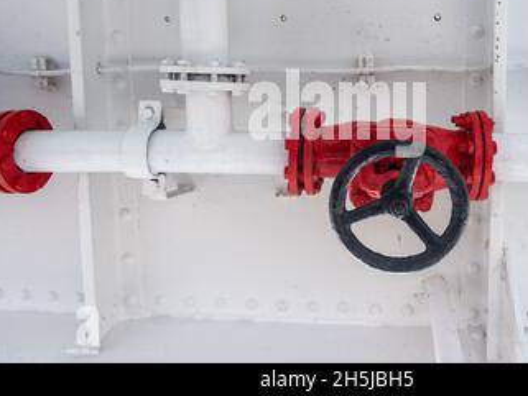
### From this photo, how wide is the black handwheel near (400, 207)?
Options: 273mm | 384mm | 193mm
193mm

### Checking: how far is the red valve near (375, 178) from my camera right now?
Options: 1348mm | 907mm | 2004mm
907mm

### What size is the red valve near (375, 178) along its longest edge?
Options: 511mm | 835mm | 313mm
313mm

